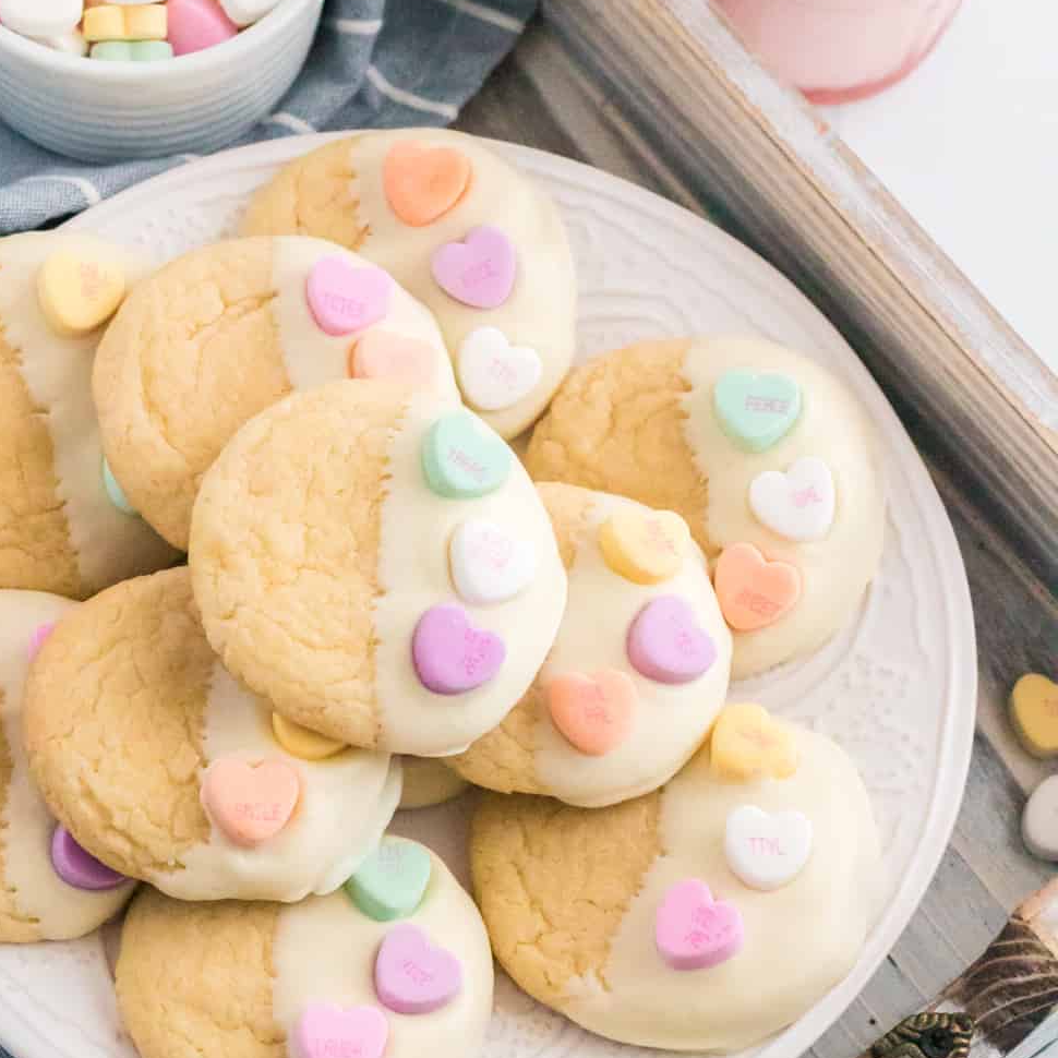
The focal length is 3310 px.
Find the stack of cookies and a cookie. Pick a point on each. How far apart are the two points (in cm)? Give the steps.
Stack of cookies: at (355, 642), depth ≈ 54.5 cm
Cookie: at (684, 898), depth ≈ 56.8 cm
Difference in the image plane ≈ 7.2 cm
Depth difference = 56.8 - 54.5 = 2.3 cm
Total distance = √(difference in the image plane² + depth difference²) = √(7.2² + 2.3²) = 7.6 cm
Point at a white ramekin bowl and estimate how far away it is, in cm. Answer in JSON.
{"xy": [112, 87], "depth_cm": 63.5}
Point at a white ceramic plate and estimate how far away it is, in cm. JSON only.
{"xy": [525, 1049], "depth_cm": 58.2}
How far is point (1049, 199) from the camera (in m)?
0.707
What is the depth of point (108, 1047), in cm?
57.9
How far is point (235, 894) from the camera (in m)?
0.564
